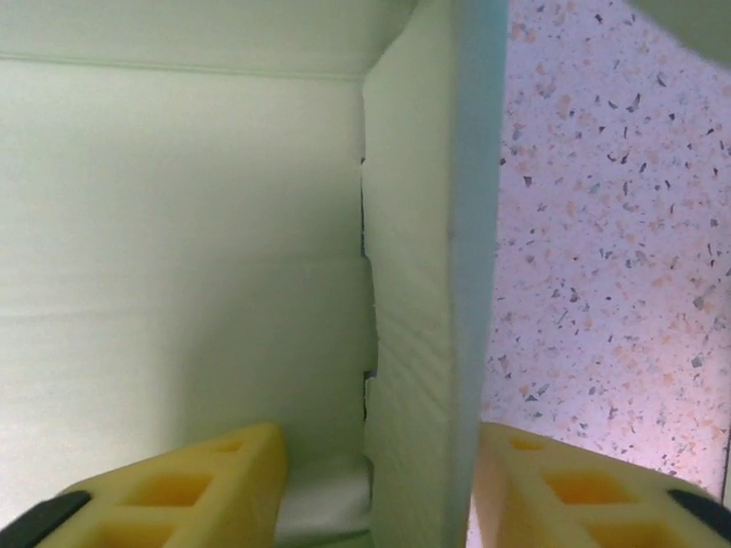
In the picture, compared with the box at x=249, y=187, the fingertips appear lower.
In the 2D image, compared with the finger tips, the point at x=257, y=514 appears lower.
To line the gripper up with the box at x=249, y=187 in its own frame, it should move 0.024 m to the left and 0.050 m up.
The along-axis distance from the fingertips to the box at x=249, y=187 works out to 0.017 m.
